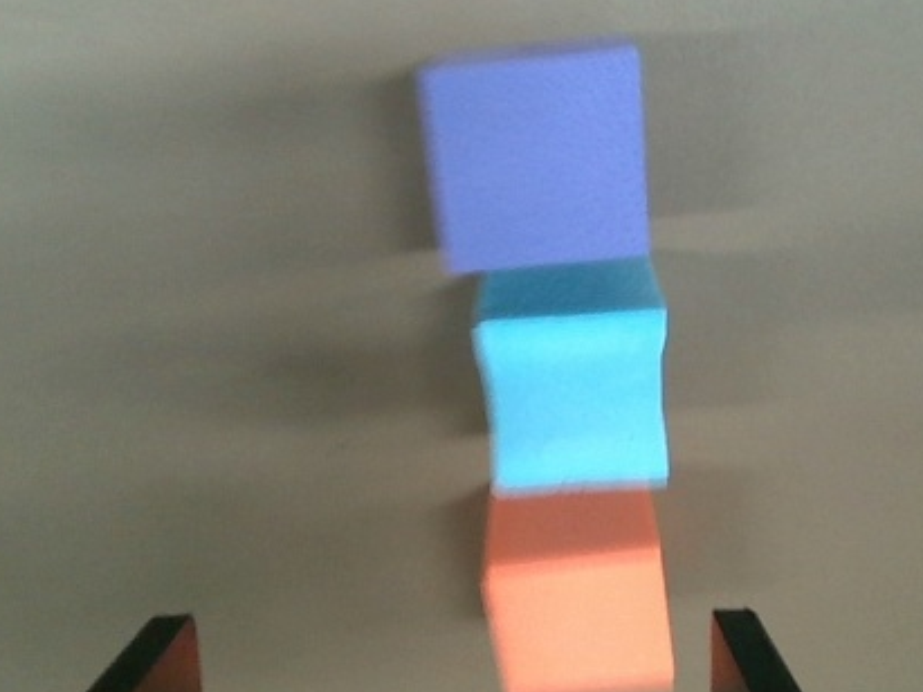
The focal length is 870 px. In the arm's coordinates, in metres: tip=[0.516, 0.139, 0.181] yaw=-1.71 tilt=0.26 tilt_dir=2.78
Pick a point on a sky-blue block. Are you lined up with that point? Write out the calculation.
Sky-blue block: pixel (569, 338)
Spot straight below the gripper: (496, 361)
Gap right in the picture ≈ 0.022 m
Gap up in the picture ≈ 0.008 m
Picture right, in the arm's axes = (cos(yaw), sin(yaw)) = (cos(-1.71), sin(-1.71)) = (-0.139, -0.990)
Picture up, in the arm's axes = (-sin(yaw), cos(yaw)) = (0.990, -0.139)
Move = gap right × picture right + gap up × picture up = 0.022 × (-0.139, -0.990) + 0.008 × (0.990, -0.139) = (0.005, -0.023) m
Target = tip + move = (0.516, 0.139) + (0.005, -0.023) = (0.521, 0.116) m
Length of the move = √(0.005² + (-0.023)²) = 0.024 m
Lined up (within 0.02 m)? 0.024 ≥ 0.02, so no
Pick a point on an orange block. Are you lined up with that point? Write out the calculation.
Orange block: pixel (576, 596)
Spot straight below the gripper: (496, 361)
Gap right in the picture ≈ 0.027 m
Gap up in the picture ≈ -0.091 m
Picture right, in the arm's axes = (cos(yaw), sin(yaw)) = (cos(-1.71), sin(-1.71)) = (-0.139, -0.990)
Picture up, in the arm's axes = (-sin(yaw), cos(yaw)) = (0.990, -0.139)
Move = gap right × picture right + gap up × picture up = 0.027 × (-0.139, -0.990) + (-0.091) × (0.990, -0.139) = (-0.094, -0.014) m
Target = tip + move = (0.516, 0.139) + (-0.094, -0.014) = (0.422, 0.125) m
Length of the move = √((-0.094)² + (-0.014)²) = 0.095 m
Lined up (within 0.02 m)? 0.095 ≥ 0.02, so no
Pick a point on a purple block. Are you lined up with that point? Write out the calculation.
Purple block: pixel (531, 126)
Spot straight below the gripper: (496, 361)
Gap right in the picture ≈ 0.011 m
Gap up in the picture ≈ 0.074 m
Picture right, in the arm's axes = (cos(yaw), sin(yaw)) = (cos(-1.71), sin(-1.71)) = (-0.139, -0.990)
Picture up, in the arm's axes = (-sin(yaw), cos(yaw)) = (0.990, -0.139)
Move = gap right × picture right + gap up × picture up = 0.011 × (-0.139, -0.990) + 0.074 × (0.990, -0.139) = (0.072, -0.021) m
Target = tip + move = (0.516, 0.139) + (0.072, -0.021) = (0.588, 0.118) m
Length of the move = √(0.072² + (-0.021)²) = 0.075 m
Lined up (within 0.02 m)? 0.075 ≥ 0.02, so no
